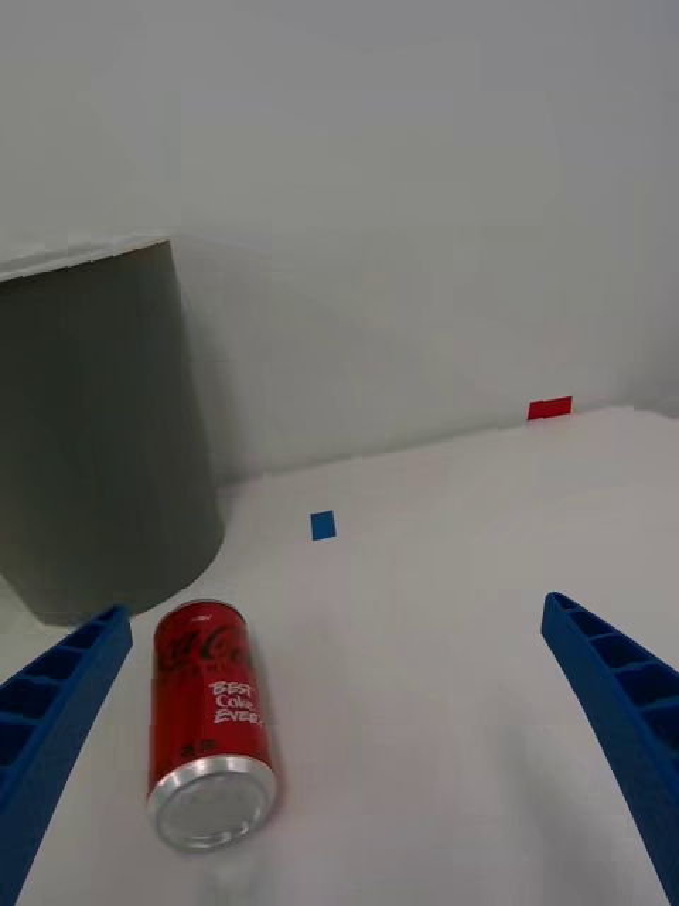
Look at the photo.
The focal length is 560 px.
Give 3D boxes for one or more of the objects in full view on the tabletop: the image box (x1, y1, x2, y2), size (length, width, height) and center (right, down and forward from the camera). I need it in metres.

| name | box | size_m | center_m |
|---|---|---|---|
| red soda can | [147, 600, 277, 851] | [0.100, 0.049, 0.053] | [-0.061, 0.126, 0.266] |

